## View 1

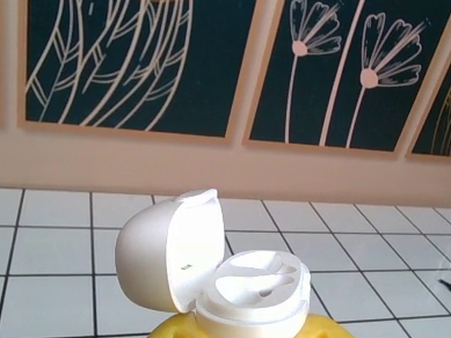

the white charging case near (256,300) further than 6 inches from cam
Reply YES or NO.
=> NO.
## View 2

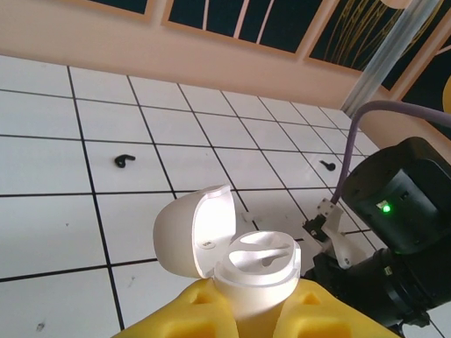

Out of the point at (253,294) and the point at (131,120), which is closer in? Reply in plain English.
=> The point at (253,294).
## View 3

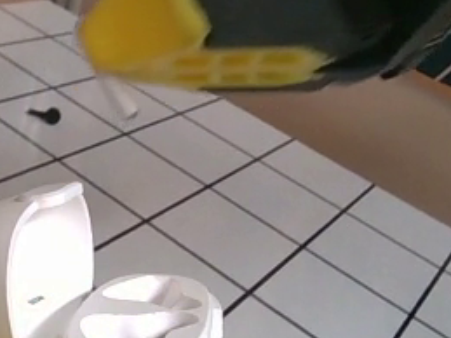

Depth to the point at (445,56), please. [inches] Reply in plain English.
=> Estimated at 30.4 inches.
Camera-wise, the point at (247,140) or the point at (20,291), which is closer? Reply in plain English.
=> The point at (20,291) is nearer.
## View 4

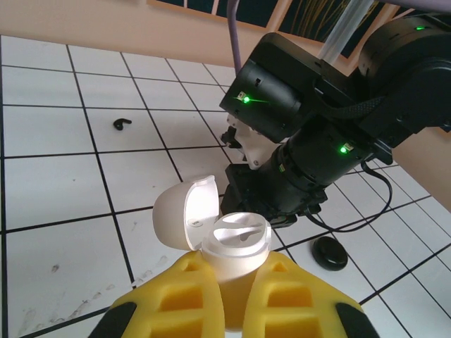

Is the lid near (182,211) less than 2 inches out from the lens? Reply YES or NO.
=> NO.
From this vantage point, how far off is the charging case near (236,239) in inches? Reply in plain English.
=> It's about 3.5 inches away.
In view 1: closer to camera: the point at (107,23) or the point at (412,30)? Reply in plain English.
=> The point at (107,23) is the nearer one.
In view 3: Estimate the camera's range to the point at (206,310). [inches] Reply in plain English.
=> 3.7 inches from the camera.
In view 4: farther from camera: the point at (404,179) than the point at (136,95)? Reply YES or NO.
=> YES.
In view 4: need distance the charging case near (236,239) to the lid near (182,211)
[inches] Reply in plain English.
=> Estimated: 0.8 inches.
